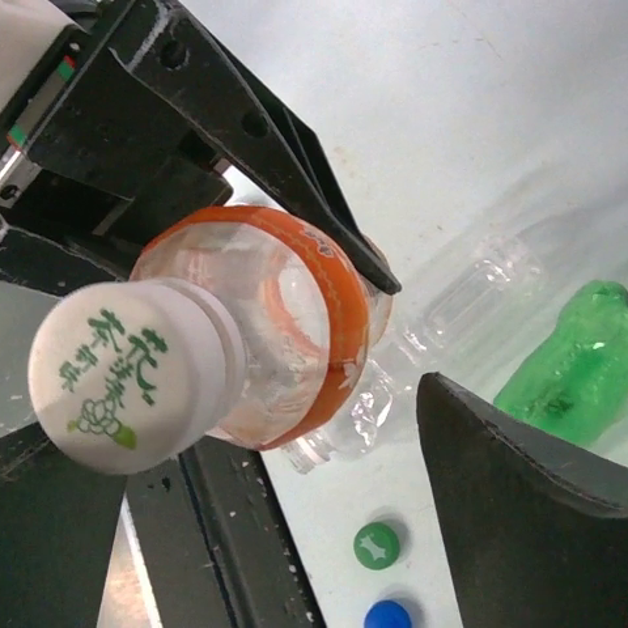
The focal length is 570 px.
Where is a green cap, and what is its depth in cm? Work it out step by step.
Pixel: (376, 539)
Edges: (360, 563), (393, 529)
Span in pixels = sqrt((393 - 360)**2 + (563 - 529)**2) = 47 px
True span ~ 3.2 cm
Depth = focal length * true span / span in pixels = 570 * 3.2 / 47 = 38.8 cm
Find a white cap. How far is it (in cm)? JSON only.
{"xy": [136, 366], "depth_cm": 8.4}
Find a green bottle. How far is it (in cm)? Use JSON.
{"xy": [606, 346], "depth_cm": 31.7}
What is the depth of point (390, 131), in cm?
46.6
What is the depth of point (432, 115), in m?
0.454
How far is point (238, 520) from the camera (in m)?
0.431
